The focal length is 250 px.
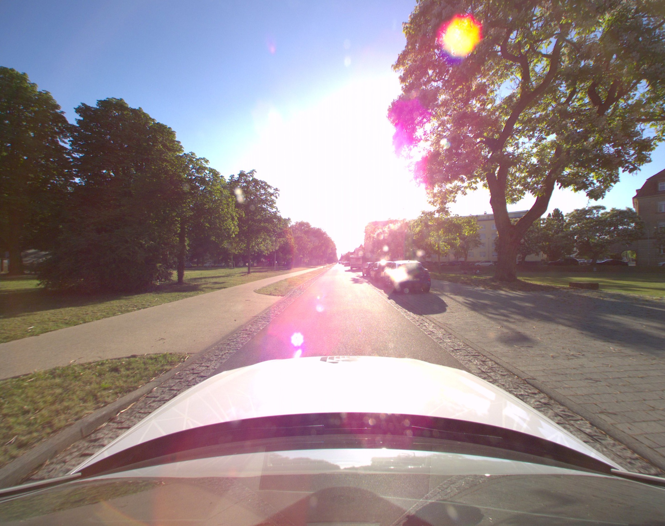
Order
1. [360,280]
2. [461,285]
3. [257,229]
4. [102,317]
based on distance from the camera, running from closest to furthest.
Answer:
[102,317] → [461,285] → [360,280] → [257,229]

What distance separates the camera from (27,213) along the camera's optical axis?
21.0 metres

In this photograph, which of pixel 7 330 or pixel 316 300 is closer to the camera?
pixel 7 330

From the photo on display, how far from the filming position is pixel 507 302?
8.22 m

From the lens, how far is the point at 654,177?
50315mm

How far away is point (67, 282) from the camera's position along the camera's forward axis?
9.14 meters

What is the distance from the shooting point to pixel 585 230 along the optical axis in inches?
1625

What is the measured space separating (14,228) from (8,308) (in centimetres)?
2631

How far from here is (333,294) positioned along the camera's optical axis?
1137 centimetres

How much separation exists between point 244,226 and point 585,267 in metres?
54.8

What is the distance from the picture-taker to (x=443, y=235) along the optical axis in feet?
72.8

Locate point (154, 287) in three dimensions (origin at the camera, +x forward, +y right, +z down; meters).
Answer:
(11.22, -8.22, 1.14)

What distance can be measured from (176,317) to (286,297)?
5.03 metres

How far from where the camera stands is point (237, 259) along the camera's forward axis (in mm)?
73188

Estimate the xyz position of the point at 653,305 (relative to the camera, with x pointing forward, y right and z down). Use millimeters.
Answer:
(6861, 8721, 1187)

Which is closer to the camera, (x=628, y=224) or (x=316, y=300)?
(x=316, y=300)

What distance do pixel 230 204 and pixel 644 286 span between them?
102 ft

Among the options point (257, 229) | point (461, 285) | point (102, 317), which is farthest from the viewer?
point (257, 229)

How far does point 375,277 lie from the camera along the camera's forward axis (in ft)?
60.6

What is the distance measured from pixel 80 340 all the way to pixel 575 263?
69.3m

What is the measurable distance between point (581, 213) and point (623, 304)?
49.9m

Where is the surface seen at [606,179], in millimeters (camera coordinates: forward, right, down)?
(12300, 13314, -3991)

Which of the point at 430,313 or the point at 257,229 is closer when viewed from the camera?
the point at 430,313
